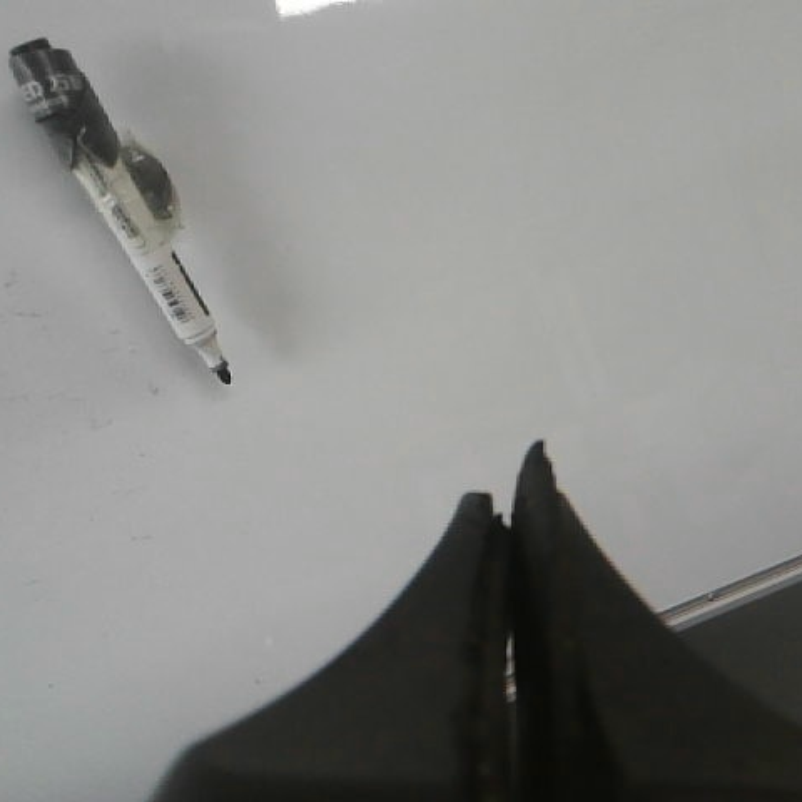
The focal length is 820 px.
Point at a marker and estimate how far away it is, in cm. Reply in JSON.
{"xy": [124, 179], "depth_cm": 28.6}
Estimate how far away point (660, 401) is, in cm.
42.1
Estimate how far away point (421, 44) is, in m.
0.32
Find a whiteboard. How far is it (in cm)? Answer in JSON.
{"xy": [677, 249], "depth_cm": 38.9}
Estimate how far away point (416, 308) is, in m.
0.36
